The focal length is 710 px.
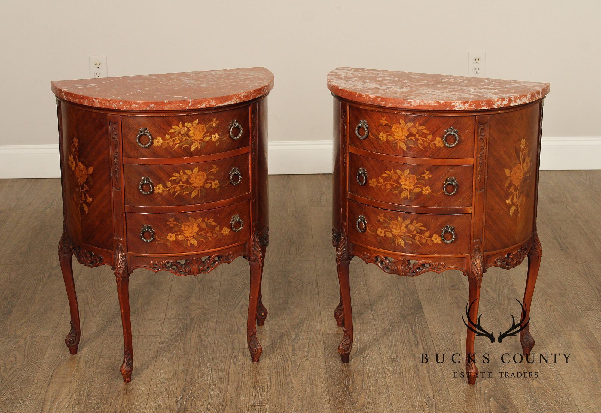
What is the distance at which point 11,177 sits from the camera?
3.84 metres

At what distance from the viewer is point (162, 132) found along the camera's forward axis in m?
1.84

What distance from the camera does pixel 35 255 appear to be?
288 cm

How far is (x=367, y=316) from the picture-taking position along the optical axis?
2.43m

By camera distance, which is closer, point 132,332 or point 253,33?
point 132,332

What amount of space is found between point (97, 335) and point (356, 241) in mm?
926

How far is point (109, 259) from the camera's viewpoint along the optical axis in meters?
1.99

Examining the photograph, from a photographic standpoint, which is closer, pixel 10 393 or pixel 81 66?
pixel 10 393

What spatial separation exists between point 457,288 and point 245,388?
0.96 metres

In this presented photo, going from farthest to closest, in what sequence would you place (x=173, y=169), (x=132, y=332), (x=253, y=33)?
(x=253, y=33)
(x=132, y=332)
(x=173, y=169)

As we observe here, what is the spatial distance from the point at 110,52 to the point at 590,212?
2.51 meters

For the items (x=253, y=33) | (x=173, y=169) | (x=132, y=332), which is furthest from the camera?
(x=253, y=33)

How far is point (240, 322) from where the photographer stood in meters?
2.40

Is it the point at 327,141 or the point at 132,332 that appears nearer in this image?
the point at 132,332

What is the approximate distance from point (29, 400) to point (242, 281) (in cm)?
94

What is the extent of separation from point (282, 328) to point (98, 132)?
91 centimetres

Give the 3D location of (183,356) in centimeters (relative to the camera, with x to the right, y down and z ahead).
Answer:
(-36, 47, 220)

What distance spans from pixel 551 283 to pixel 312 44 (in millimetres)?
1785

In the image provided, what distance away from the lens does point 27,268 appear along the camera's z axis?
2773 millimetres

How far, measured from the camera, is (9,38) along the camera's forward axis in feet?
11.9

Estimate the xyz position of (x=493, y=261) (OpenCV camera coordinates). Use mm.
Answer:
(541, 153, 1972)

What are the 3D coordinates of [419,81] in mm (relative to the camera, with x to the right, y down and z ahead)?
(349, -366, 2066)

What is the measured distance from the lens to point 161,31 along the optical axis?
364 centimetres
